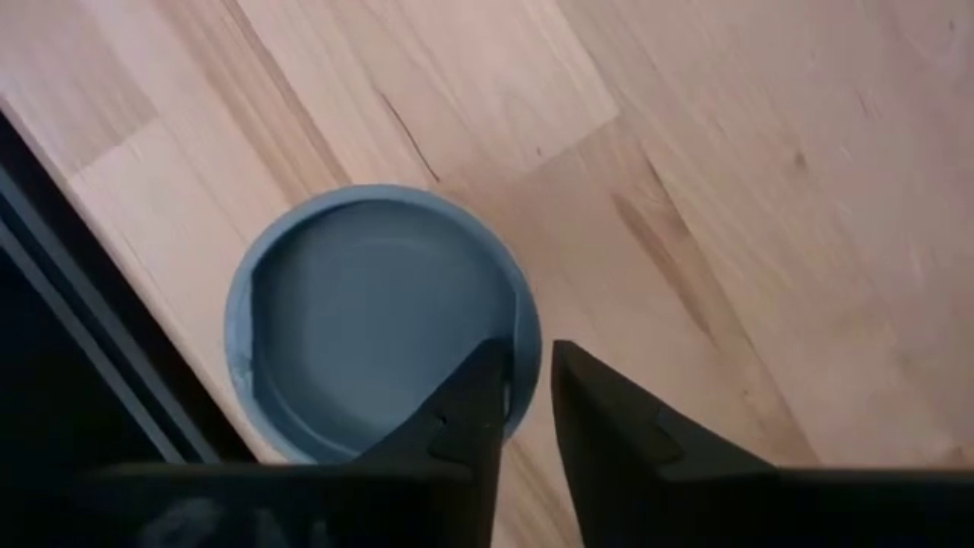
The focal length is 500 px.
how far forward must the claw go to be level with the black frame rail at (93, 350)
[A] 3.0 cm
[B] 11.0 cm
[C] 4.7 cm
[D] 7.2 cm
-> [D]
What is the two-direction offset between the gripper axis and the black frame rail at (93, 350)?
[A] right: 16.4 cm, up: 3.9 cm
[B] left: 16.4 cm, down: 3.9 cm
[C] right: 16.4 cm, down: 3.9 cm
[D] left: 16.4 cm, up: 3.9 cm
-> [B]
